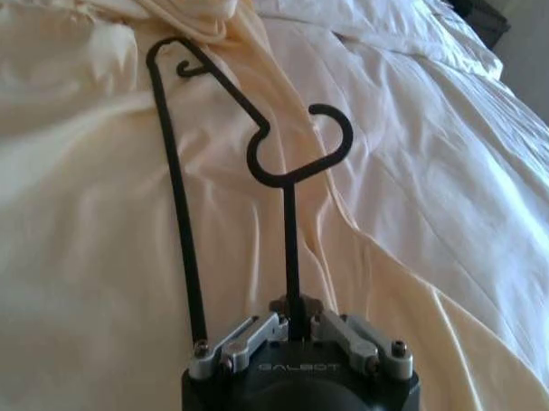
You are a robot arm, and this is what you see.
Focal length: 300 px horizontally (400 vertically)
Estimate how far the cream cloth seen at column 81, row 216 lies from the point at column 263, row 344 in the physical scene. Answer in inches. 6.3
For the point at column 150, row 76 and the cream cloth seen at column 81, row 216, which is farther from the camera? point at column 150, row 76
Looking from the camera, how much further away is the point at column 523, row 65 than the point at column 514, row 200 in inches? 73.3
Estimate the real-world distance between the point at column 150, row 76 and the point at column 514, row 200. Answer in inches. 23.9
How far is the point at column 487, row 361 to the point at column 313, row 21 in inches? 19.7
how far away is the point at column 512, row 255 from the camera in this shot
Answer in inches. 16.1
